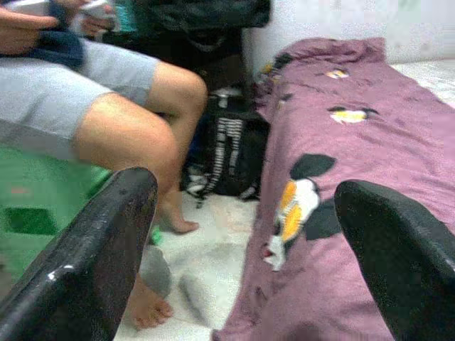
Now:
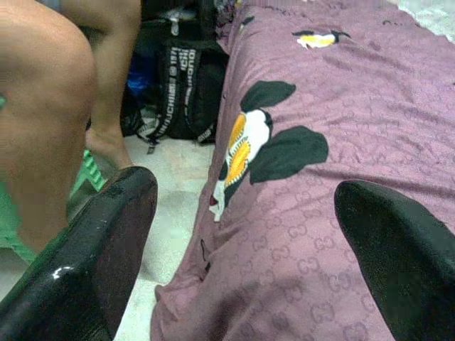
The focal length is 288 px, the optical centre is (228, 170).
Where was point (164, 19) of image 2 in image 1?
[214, 95]
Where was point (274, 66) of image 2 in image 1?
[316, 140]
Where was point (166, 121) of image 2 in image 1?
[214, 180]
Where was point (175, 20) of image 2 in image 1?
[225, 97]
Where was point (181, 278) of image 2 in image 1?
[235, 323]
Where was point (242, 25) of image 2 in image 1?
[282, 101]
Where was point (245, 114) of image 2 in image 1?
[295, 181]
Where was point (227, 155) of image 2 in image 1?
[280, 214]
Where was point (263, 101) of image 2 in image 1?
[310, 171]
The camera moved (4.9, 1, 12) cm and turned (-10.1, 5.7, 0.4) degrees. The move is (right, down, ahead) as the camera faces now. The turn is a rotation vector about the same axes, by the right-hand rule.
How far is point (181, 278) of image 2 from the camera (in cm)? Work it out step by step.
In image 1: (235, 323)
Lens distortion: small
Without the rotation = (235, 323) rotated by (10.1, -5.7, -0.4) degrees = (208, 263)
Disparity in x = 208 - 181 = 27 px
Pixels from centre = 208 - 228 = -20 px
Depth = (focal length * move right - pixels from centre * move ahead) / disparity = (288 * 4.9 - (-20) * 12) / 27 = (1411.2 - (-240)) / 27 = 1651.2 / 27 = 61.2 cm
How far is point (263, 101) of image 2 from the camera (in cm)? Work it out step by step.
In image 1: (310, 171)
Lens distortion: small
Without the rotation = (310, 171) rotated by (10.1, -5.7, -0.4) degrees = (281, 120)
Disparity in y = 120 - 101 = 19 px
Pixels from centre = 120 - 170 = -50 px
Depth = (focal length * move down - pixels from centre * move ahead) / disparity = (288 * 1 - (-50) * 12) / 19 = (288 - (-600)) / 19 = 888 / 19 = 46.7 cm
